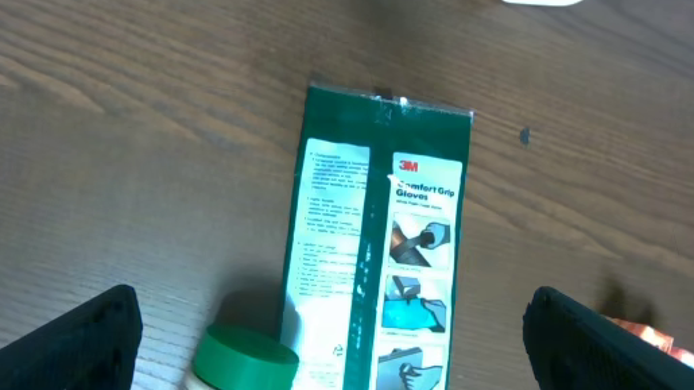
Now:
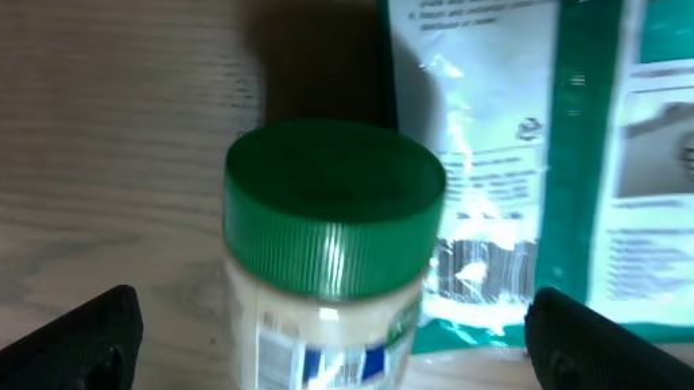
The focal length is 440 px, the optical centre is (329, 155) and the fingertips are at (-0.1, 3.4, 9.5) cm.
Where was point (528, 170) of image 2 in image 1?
[336, 372]
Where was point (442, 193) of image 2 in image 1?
[297, 364]
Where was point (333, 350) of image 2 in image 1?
out of view
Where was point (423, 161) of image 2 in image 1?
[290, 352]
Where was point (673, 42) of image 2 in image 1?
[394, 320]
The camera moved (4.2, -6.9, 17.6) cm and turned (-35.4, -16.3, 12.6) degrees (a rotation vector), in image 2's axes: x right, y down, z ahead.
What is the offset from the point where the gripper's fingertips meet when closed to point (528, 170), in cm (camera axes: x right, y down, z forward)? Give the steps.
Same point in image 1: (336, 372)
Lens distortion: small
Without the rotation = (336, 372) rotated by (35.4, 16.3, -12.6) degrees = (478, 67)
Disparity in y = 67 - 170 = -103 px
Pixels from centre = 67 - 155 = -88 px
Depth = (focal length * move down - pixels from centre * move ahead) / disparity = (440 * (-6.9) - (-88) * 17.6) / (-103) = (-3036 - (-1548.8)) / (-103) = -1487.2 / (-103) = 14.4 cm
Right of the camera = (x - centre x) * depth / focal length = (528 - 329) * 14.4 / 440 = 6.5 cm
Down from the camera = (y - centre y) * depth / focal length = (170 - 155) * 14.4 / 440 = 0.5 cm
Offset = (right, down, depth) - fingertips = (6.5, 0.5, 14.4) - (-0.1, 3.4, 9.5) = (6.6, -2.9, 4.9) cm
Would the fingertips close on that exact spot? no
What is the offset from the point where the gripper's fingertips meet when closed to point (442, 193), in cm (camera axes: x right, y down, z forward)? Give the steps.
Same point in image 1: (297, 364)
Lens distortion: small
Without the rotation = (297, 364) rotated by (35.4, 16.3, -12.6) degrees = (439, 67)
Disparity in y = 67 - 193 = -126 px
Pixels from centre = 67 - 155 = -88 px
Depth = (focal length * move down - pixels from centre * move ahead) / disparity = (440 * (-6.9) - (-88) * 17.6) / (-126) = (-3036 - (-1548.8)) / (-126) = -1487.2 / (-126) = 11.8 cm
Right of the camera = (x - centre x) * depth / focal length = (442 - 329) * 11.8 / 440 = 3.0 cm
Down from the camera = (y - centre y) * depth / focal length = (193 - 155) * 11.8 / 440 = 1.0 cm
Offset = (right, down, depth) - fingertips = (3.0, 1.0, 11.8) - (-0.1, 3.4, 9.5) = (3.1, -2.4, 2.3) cm
Would the fingertips close on that exact spot? no
